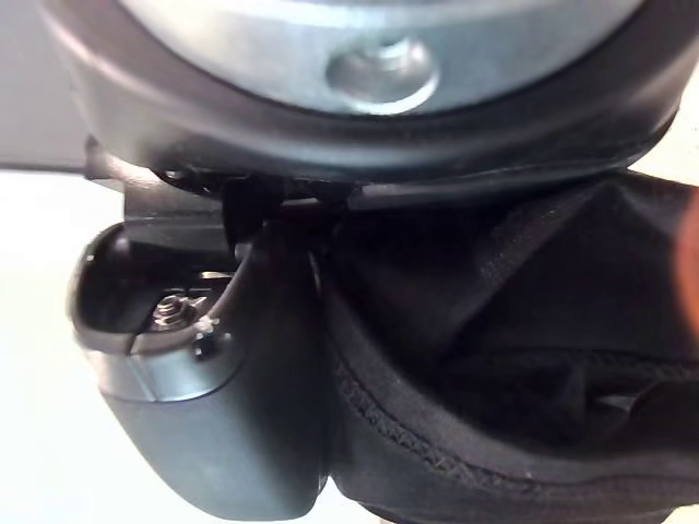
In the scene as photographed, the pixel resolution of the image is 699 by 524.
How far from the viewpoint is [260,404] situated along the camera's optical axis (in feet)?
0.204

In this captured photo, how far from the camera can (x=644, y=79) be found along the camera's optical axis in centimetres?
4.6

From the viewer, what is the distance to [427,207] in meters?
0.070

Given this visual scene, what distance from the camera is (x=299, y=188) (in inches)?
2.86

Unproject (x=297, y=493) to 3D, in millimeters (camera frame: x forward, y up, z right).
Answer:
(74, -51, -13)

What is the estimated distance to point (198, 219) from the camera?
0.061 meters

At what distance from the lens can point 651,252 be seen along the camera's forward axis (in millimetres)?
66

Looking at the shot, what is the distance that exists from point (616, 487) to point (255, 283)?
78 mm

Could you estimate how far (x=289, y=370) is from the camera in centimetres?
6.8

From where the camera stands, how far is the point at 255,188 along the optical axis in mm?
69

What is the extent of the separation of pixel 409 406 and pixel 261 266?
4.1cm

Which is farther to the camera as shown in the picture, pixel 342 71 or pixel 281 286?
pixel 281 286

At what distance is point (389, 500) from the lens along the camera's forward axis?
2.91 inches

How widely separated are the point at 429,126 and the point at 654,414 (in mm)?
68

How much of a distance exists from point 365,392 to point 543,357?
3.7 cm

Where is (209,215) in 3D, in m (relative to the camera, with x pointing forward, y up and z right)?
(0.062, 0.010, -0.027)

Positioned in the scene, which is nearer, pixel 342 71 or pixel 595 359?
pixel 342 71

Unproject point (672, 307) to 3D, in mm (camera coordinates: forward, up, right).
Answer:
(63, -8, 61)

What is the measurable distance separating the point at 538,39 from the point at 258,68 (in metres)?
0.036

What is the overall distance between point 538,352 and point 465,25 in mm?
60

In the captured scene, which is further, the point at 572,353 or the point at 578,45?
the point at 572,353
